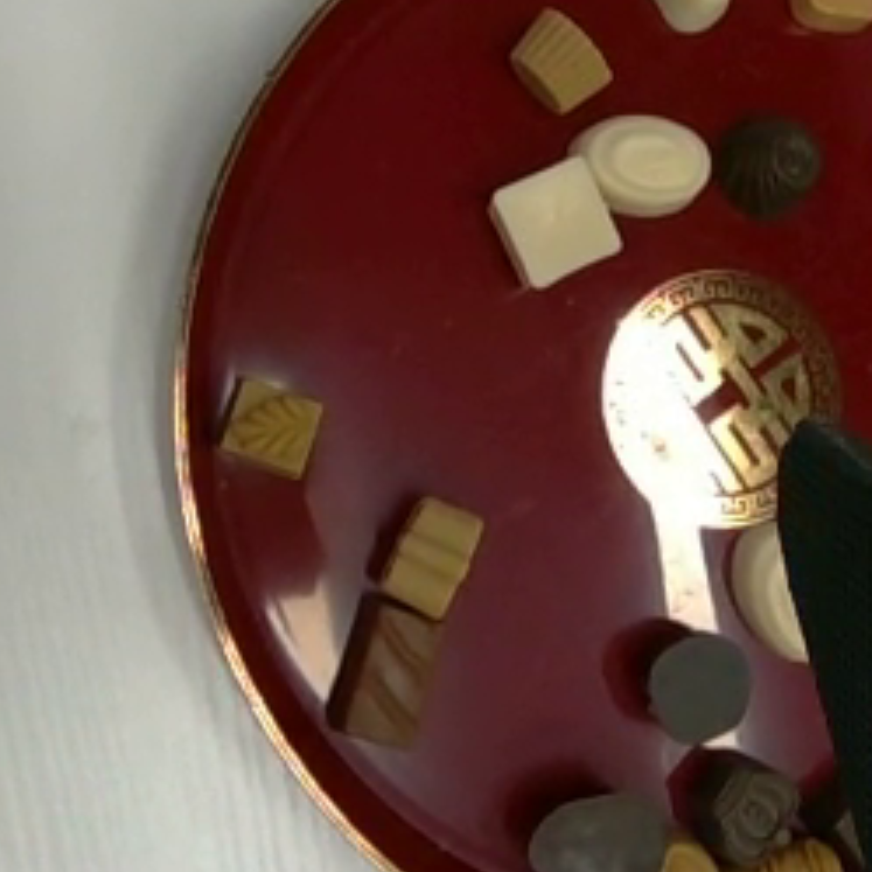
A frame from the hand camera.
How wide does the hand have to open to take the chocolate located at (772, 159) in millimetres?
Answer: Roughly 28 mm
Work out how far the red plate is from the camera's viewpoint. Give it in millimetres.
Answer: Roughly 357 mm
